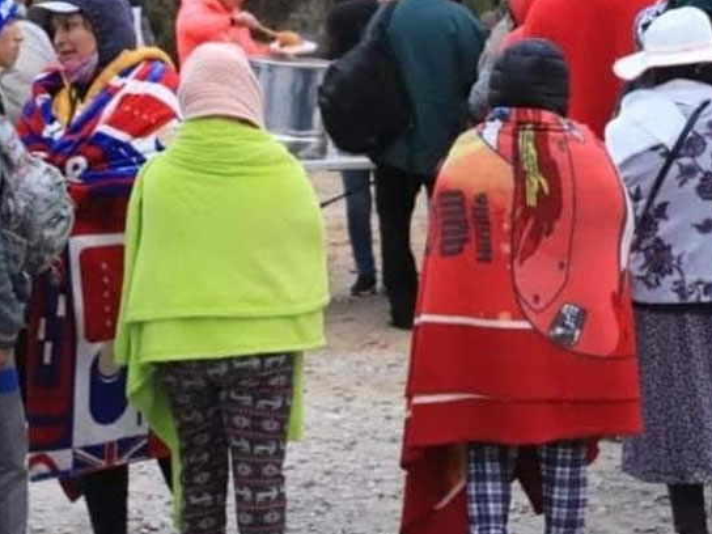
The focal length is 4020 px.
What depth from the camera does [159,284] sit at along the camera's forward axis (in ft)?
36.1

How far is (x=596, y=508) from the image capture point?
13.8 metres

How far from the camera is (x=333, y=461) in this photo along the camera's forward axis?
50.0 feet

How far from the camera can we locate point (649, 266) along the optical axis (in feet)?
39.5

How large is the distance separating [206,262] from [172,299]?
5.4 inches

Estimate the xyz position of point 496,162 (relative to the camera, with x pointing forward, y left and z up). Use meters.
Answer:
(11.14, -0.39, 0.29)

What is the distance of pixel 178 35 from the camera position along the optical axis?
20.4 meters

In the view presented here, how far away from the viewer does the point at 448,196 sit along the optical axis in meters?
11.2

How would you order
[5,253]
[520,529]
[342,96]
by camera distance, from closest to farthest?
[5,253]
[520,529]
[342,96]

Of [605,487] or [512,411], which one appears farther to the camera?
[605,487]

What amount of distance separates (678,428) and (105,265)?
180cm

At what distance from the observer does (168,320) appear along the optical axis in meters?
11.0

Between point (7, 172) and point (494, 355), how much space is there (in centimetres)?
144

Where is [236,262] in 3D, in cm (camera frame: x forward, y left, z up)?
(1099, 33, 1)

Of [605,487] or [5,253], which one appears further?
[605,487]

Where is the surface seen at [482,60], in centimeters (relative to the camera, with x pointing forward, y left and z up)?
(1886, -59, 97)

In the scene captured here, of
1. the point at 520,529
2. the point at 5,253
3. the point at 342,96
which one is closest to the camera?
the point at 5,253

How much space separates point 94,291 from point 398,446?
13.4ft

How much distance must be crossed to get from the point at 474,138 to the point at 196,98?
83 centimetres

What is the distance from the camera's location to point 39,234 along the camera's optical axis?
1106cm

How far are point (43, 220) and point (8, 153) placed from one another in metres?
0.22

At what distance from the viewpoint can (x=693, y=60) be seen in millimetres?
12030

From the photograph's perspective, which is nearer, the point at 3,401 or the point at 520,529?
the point at 3,401
